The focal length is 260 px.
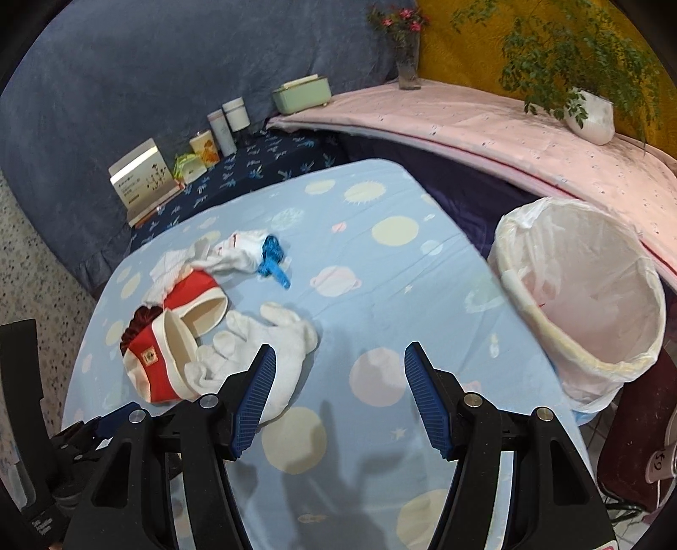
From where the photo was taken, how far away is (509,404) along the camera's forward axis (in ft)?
0.488

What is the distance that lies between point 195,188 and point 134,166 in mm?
300

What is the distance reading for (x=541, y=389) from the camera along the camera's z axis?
0.146 metres

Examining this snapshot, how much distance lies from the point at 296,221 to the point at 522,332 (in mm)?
304

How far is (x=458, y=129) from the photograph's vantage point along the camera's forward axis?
1.265 ft

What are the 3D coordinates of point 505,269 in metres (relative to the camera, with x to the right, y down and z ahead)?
(0.154, -0.014, 0.209)

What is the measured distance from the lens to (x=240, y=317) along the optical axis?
239 millimetres

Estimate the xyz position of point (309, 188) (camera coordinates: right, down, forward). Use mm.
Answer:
(-51, -160, 415)

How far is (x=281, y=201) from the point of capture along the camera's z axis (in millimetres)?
407

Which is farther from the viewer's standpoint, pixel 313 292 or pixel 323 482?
pixel 313 292

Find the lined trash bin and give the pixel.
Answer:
(588, 296)

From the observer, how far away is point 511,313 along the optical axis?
194 mm

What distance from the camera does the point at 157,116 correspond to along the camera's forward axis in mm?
615

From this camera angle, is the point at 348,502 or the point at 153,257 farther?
the point at 153,257

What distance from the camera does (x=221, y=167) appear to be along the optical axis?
75.9 cm

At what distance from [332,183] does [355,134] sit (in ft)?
0.831

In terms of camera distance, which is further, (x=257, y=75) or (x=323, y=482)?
(x=257, y=75)

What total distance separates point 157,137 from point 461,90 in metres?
1.184
